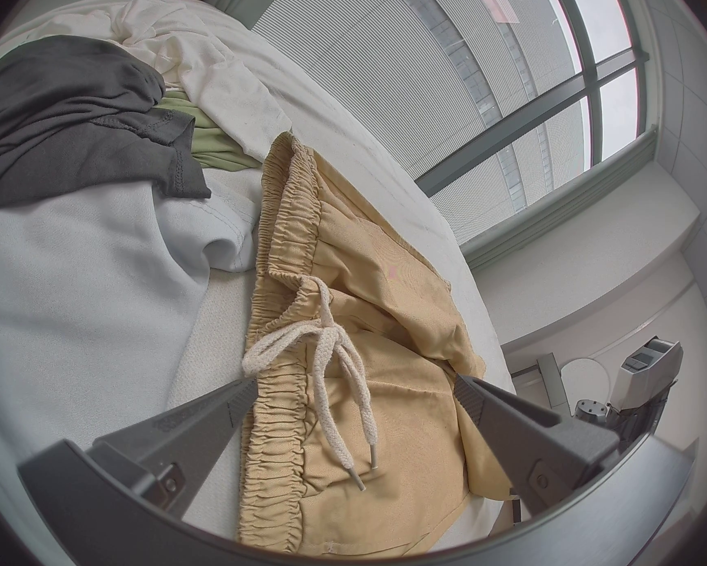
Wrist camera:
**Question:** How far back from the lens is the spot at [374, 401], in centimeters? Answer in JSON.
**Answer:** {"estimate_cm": 15.7}

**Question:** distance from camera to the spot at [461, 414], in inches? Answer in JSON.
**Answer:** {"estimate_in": 9.5}

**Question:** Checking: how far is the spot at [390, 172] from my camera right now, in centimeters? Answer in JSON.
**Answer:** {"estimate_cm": 64.1}

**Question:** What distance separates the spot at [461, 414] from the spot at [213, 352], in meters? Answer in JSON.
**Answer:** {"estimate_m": 0.298}

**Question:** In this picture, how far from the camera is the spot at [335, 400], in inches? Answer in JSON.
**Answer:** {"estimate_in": 4.7}

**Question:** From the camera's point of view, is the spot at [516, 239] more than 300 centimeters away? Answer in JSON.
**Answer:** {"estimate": false}

